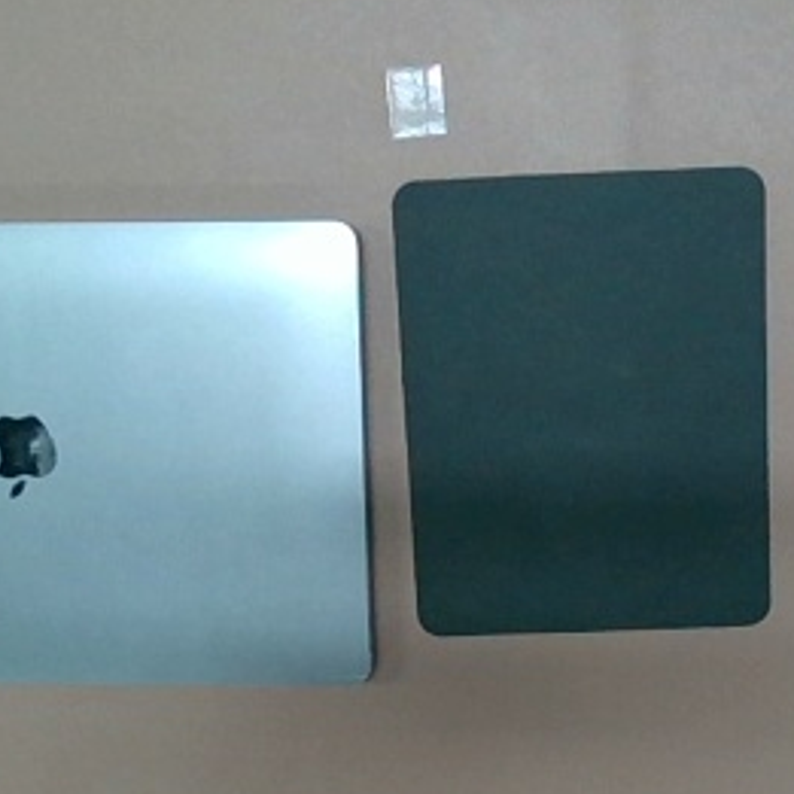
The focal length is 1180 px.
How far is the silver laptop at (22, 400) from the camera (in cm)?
54.2
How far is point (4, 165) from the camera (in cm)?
51.5
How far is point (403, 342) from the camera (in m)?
0.525
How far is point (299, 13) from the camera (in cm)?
50.3
